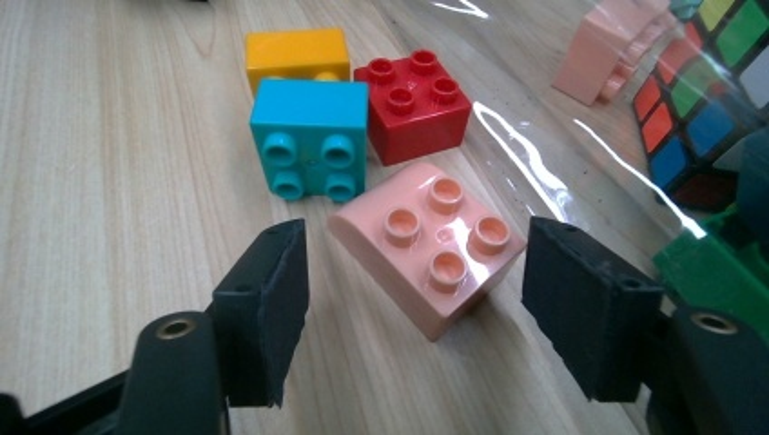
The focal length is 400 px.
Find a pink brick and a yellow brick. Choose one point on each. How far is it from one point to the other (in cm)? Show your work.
Pink brick: pixel (427, 260), depth ≈ 9.7 cm
Yellow brick: pixel (296, 57), depth ≈ 12.0 cm
Offset in the image plane ≈ 7.0 cm
Depth offset = 12.0 - 9.7 = 2.3 cm
Total distance = √(offset in the image plane² + depth offset²) = √(7.0² + 2.3²) = 7.4 cm
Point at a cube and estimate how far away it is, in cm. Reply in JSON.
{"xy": [699, 116], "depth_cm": 12.1}
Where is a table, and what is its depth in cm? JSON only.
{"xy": [109, 182], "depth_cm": 12.9}
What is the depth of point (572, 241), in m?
0.078
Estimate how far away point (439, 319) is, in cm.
9.4
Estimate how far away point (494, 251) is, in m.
0.085
